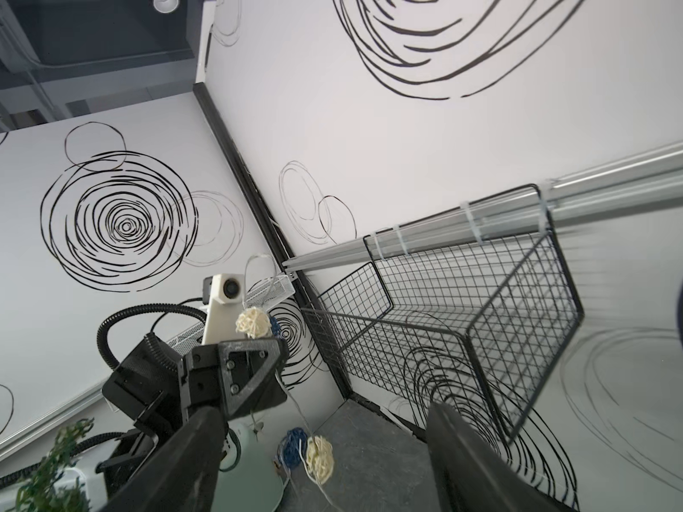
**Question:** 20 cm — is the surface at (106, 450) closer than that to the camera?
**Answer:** nope

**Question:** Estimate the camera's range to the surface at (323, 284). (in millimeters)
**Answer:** That's 803 mm.

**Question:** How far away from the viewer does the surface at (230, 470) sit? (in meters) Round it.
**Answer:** Looks like 0.55 m.

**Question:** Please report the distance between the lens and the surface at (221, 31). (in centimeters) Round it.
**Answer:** That's 59 cm.

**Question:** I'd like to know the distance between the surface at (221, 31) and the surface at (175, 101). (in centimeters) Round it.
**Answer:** Close to 26 cm.

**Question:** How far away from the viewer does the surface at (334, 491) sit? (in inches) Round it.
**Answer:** It's 23 in away.

